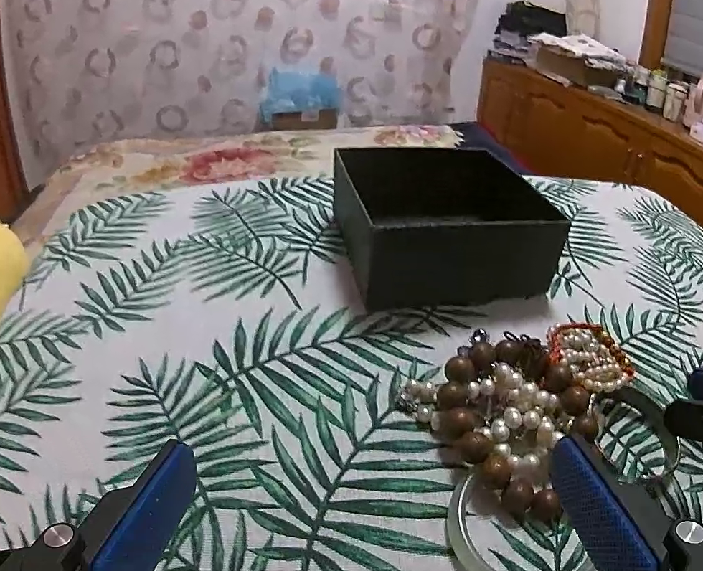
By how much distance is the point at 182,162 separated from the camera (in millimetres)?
1208

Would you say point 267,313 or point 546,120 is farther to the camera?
point 546,120

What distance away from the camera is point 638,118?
1.259m

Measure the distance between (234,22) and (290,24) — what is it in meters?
0.264

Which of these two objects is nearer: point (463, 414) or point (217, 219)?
point (463, 414)

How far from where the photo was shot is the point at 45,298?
0.263m

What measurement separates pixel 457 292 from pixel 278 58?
2.038 meters

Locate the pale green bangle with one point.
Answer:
(464, 539)

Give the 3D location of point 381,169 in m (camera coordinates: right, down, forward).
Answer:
(0.022, -0.090, 0.335)

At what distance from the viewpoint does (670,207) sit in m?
0.441

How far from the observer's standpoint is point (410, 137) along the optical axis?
1437 mm

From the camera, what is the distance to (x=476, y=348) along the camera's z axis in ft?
0.659

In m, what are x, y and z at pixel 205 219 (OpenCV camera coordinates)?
(-0.121, -0.055, 0.349)

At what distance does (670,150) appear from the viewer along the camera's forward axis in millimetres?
1153

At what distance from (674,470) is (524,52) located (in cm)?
224.6

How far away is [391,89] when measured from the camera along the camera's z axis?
2.102m

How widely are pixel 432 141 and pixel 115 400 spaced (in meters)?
1.403

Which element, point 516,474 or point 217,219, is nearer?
point 516,474
